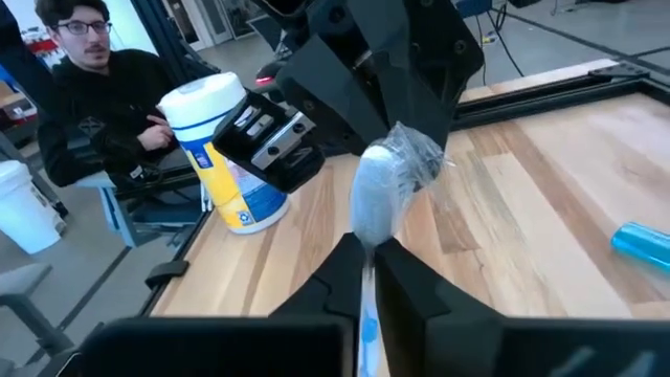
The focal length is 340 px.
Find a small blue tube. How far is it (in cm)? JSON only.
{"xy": [639, 241], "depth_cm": 30.3}
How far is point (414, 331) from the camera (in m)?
0.065
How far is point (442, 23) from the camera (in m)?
0.134
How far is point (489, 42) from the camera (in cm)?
386.6
